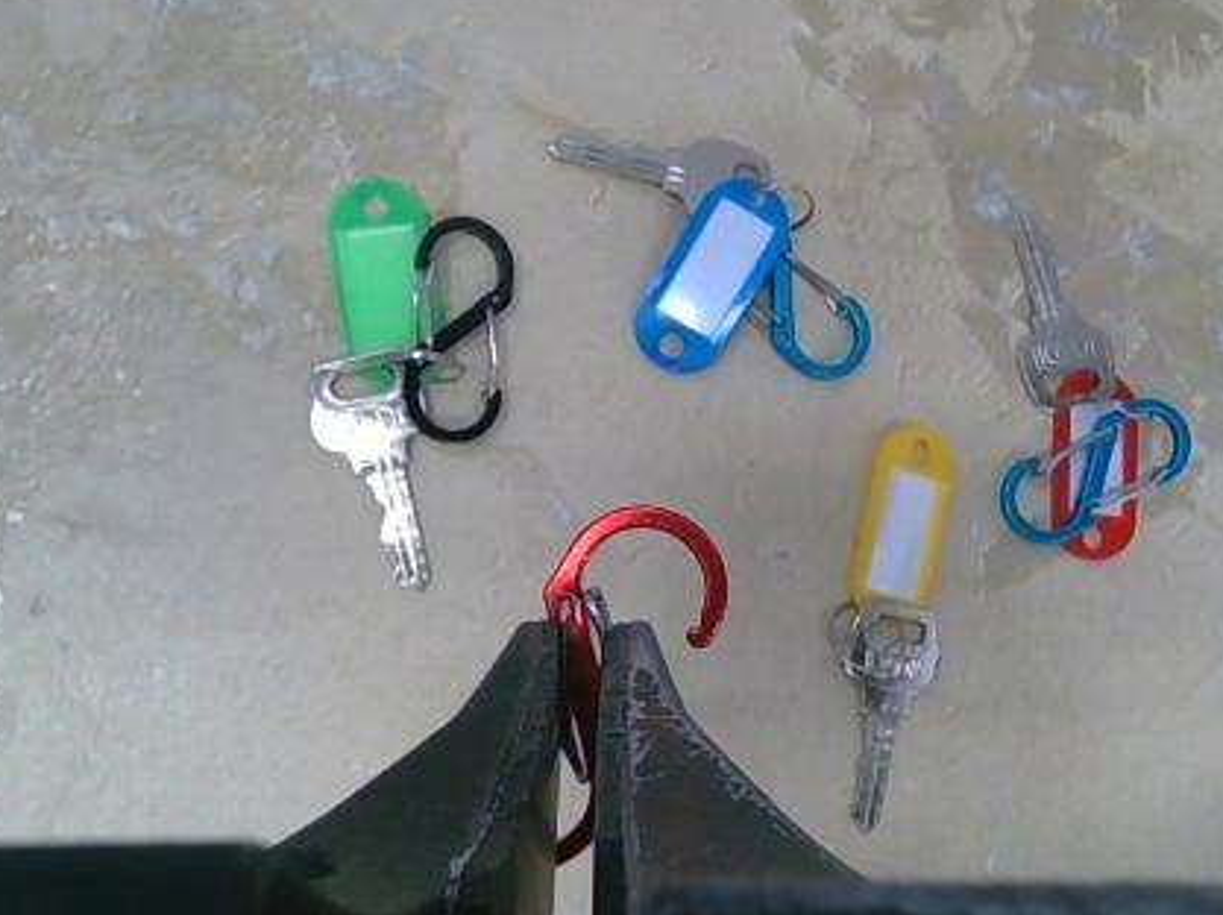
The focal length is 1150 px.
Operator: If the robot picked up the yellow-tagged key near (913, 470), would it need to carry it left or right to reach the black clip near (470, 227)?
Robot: Left.
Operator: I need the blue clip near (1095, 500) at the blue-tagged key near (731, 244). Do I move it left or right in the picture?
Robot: Left.
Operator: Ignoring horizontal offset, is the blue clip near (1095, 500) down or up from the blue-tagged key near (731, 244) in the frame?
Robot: Down.
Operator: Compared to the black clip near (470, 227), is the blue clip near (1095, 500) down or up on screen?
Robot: Down.
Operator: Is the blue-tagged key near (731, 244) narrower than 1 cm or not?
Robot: No.
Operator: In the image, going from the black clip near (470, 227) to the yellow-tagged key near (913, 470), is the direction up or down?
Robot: Down.
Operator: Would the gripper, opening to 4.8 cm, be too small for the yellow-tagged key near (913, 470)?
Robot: No.
